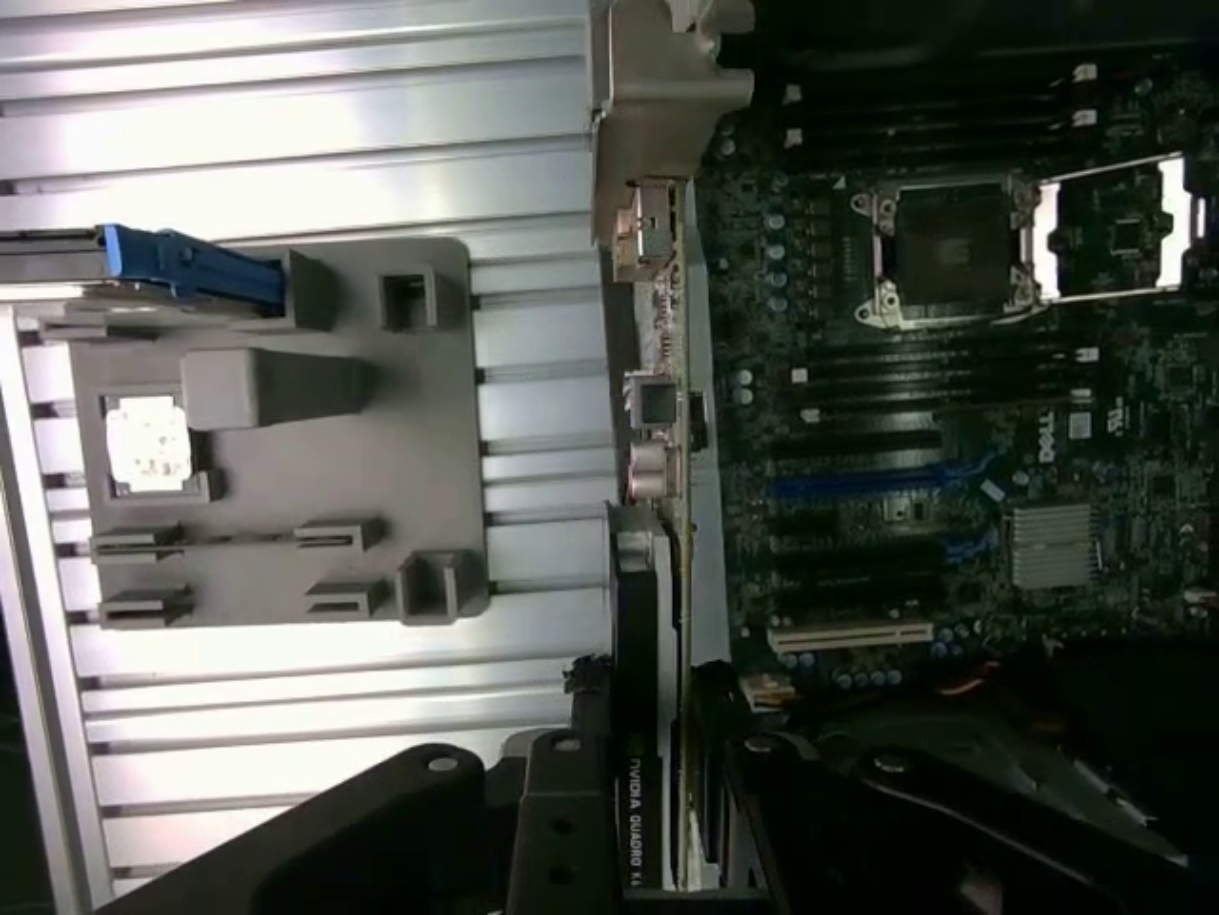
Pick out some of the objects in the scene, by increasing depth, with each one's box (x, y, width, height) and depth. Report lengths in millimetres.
green computer motherboard: [695, 55, 524, 637], 389 mm
silver square processor: [105, 395, 89, 99], 394 mm

